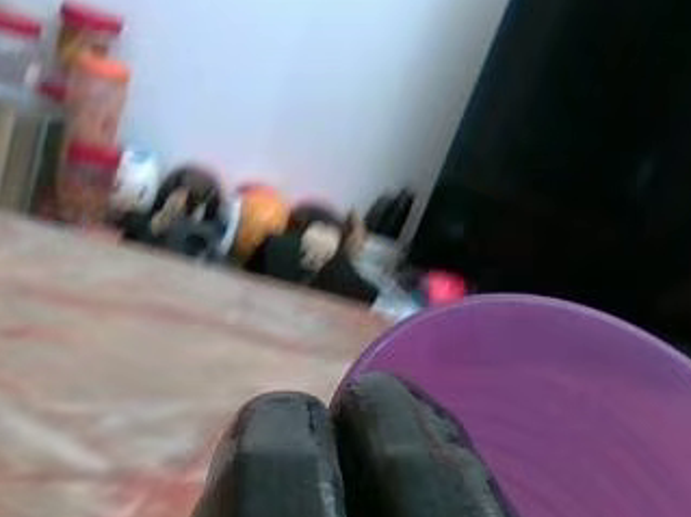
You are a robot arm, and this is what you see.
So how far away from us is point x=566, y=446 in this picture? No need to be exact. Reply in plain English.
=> Point x=566, y=446 lies at roughly 0.15 m from the camera.
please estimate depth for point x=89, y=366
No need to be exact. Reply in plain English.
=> The image puts point x=89, y=366 at a depth of 0.54 m.
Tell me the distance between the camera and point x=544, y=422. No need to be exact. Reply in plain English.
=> Seen from the camera, point x=544, y=422 lies at a depth of 0.15 m.
